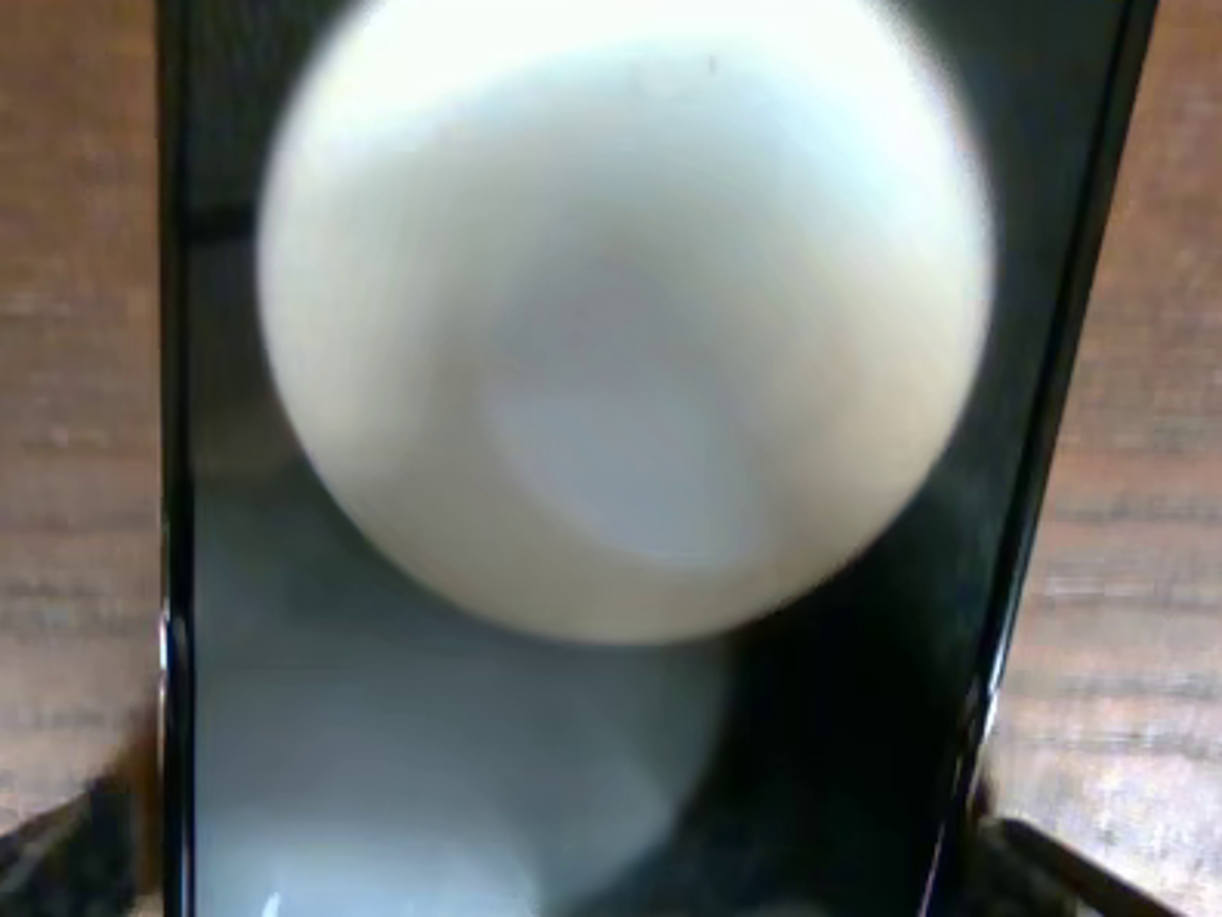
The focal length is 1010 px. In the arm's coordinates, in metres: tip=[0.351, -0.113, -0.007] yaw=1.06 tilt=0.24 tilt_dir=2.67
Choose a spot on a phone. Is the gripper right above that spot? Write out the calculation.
Phone: at (421, 757)
Going straight down, the gripper lands at: (553, 862)
Error right in the image ≈ -0.013 m
Error up in the image ≈ 0.010 m
Image right, in the arm's axes = (cos(yaw), sin(yaw)) = (cos(1.06), sin(1.06)) = (0.489, 0.872)
Image up, in the arm's axes = (-sin(yaw), cos(yaw)) = (-0.872, 0.489)
Move = error right * image right + error up * image up = -0.013 * (0.489, 0.872) + 0.010 * (-0.872, 0.489) = (-0.015, -0.006) m
Goal = tip + move = (0.351, -0.113) + (-0.015, -0.006) = (0.336, -0.119) m
Distance to move = sqrt((-0.015)^2 + (-0.006)^2) = 0.016 m
Lined up (within 0.02 m)? 0.016 < 0.02, so yes
